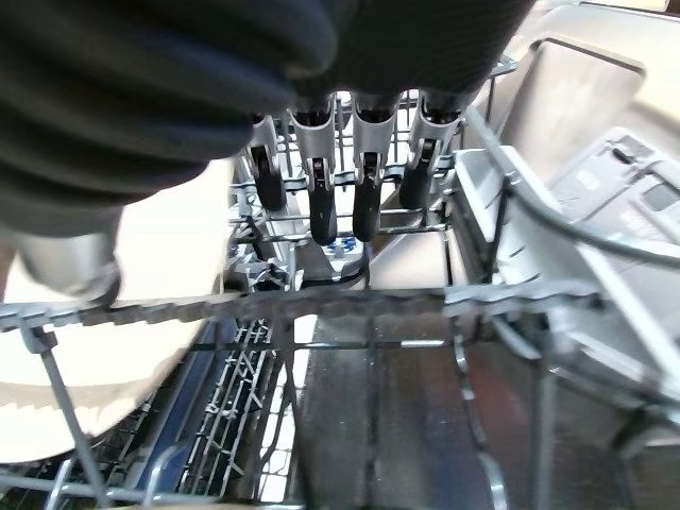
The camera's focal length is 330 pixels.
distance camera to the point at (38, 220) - 3.0 inches
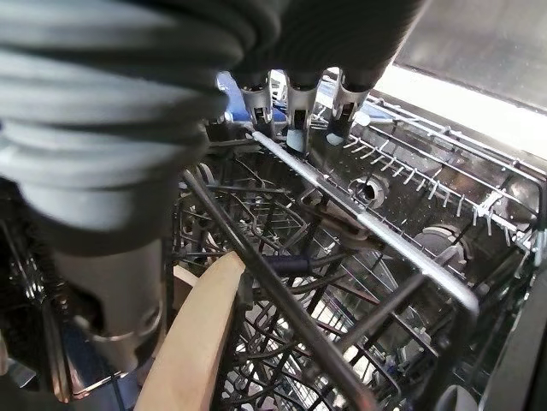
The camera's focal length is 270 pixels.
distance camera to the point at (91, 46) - 1.5 inches
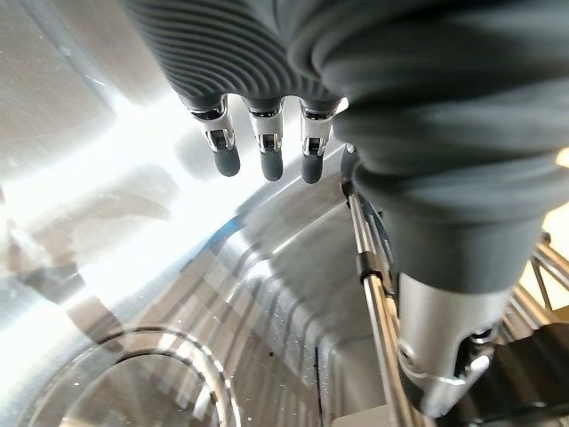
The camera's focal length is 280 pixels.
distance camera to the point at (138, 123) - 11.2 inches
